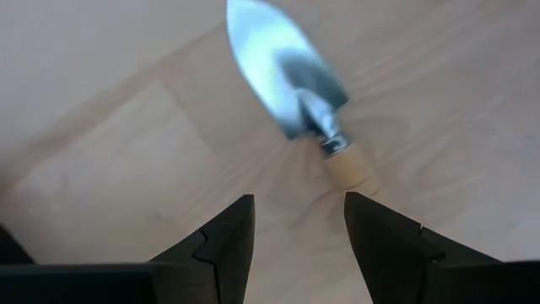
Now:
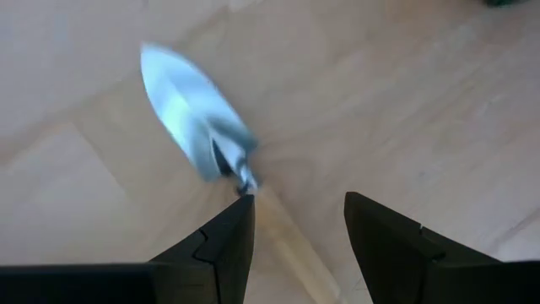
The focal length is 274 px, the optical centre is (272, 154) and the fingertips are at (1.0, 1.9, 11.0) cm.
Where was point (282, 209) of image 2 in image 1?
[369, 167]
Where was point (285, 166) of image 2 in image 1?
[376, 123]
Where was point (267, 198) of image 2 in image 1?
[352, 155]
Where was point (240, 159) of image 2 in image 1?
[328, 116]
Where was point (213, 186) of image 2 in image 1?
[295, 143]
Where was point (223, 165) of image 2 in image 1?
[308, 122]
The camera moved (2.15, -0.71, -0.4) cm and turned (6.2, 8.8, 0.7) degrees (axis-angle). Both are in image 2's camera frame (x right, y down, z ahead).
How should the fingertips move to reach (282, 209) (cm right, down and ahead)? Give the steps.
Same point in image 1: (369, 167)
Lens distortion: small
Without the rotation = (369, 167) rotated by (-6.2, -8.8, -0.7) degrees = (325, 195)
Disparity in x = 325 − 282 = 43 px
Pixels from centre = 325 − 272 = 53 px
Depth = (focal length × move right − pixels from centre × move ahead) ÷ disparity = (274 × 2.15 − 53 × (-0.4)) ÷ 43 = (589.1 − (-21.2)) ÷ 43 = 610.3 ÷ 43 = 14.2 cm
Right of the camera = (x − centre x) × depth ÷ focal length = (282 − 272) × 14.2 ÷ 274 = 0.5 cm
Down from the camera = (y − centre y) × depth ÷ focal length = (209 − 154) × 14.2 ÷ 274 = 2.9 cm
Offset = (right, down, depth) − fingertips = (0.5, 2.9, 14.2) − (1.0, 1.9, 11.0) = (-0.5, 1.0, 3.2) cm
Between the fingers? no
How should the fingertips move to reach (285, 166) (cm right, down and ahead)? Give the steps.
Same point in image 1: (376, 123)
Lens distortion: small
Without the rotation = (376, 123) rotated by (-6.2, -8.8, -0.7) degrees = (329, 153)
Disparity in x = 329 − 285 = 44 px
Pixels from centre = 329 − 272 = 57 px
Depth = (focal length × move right − pixels from centre × move ahead) ÷ disparity = (274 × 2.15 − 57 × (-0.4)) ÷ 44 = (589.1 − (-22.8)) ÷ 44 = 611.9 ÷ 44 = 13.9 cm
Right of the camera = (x − centre x) × depth ÷ focal length = (285 − 272) × 13.9 ÷ 274 = 0.7 cm
Down from the camera = (y − centre y) × depth ÷ focal length = (166 − 154) × 13.9 ÷ 274 = 0.6 cm
Offset = (right, down, depth) − fingertips = (0.7, 0.6, 13.9) − (1.0, 1.9, 11.0) = (-0.3, -1.3, 2.9) cm
Between the fingers? no
